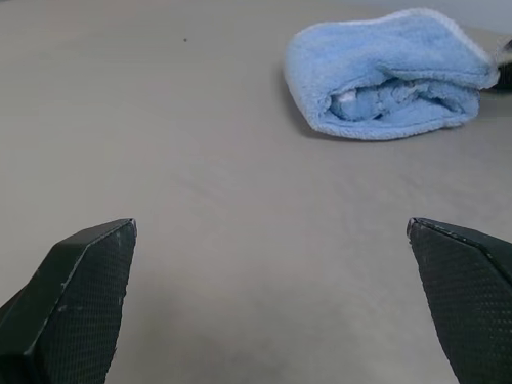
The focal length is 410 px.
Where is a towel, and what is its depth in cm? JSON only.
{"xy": [387, 75], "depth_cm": 29.0}
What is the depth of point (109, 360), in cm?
8.2
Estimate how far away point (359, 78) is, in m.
0.285
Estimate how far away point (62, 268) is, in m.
0.069
